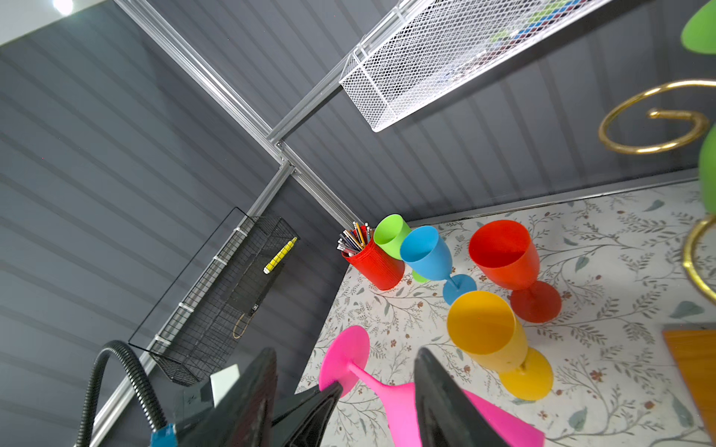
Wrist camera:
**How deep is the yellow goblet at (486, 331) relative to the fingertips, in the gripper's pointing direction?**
Around 201 mm forward.

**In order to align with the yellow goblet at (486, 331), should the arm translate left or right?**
Hmm, right.

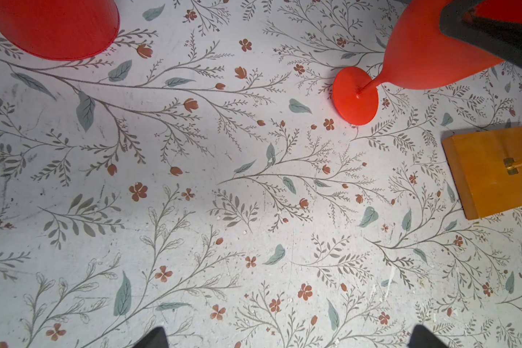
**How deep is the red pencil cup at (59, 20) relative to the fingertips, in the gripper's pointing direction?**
Around 195 mm forward.

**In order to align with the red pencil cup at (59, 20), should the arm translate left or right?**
Hmm, left.

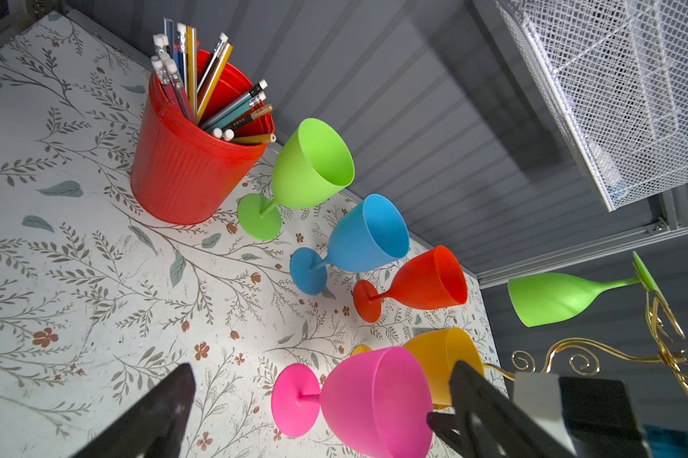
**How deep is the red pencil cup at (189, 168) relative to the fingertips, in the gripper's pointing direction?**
Around 177 mm forward.

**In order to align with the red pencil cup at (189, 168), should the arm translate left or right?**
Hmm, left.

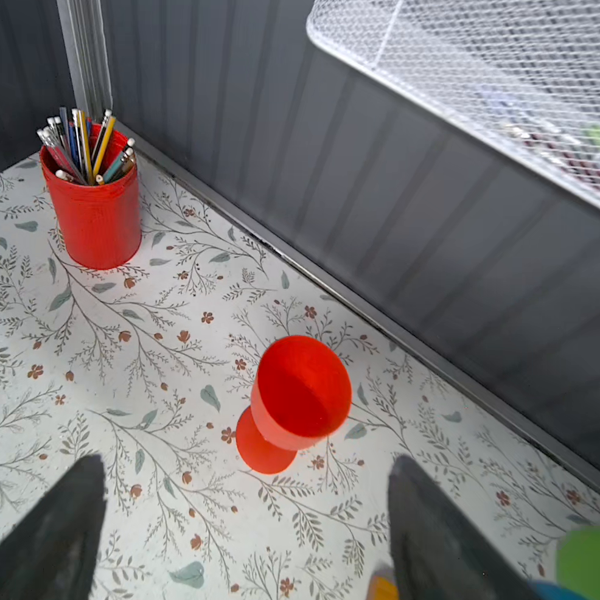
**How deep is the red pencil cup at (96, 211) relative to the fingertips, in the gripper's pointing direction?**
Around 383 mm forward.

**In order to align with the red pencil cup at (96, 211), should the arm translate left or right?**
Hmm, left.

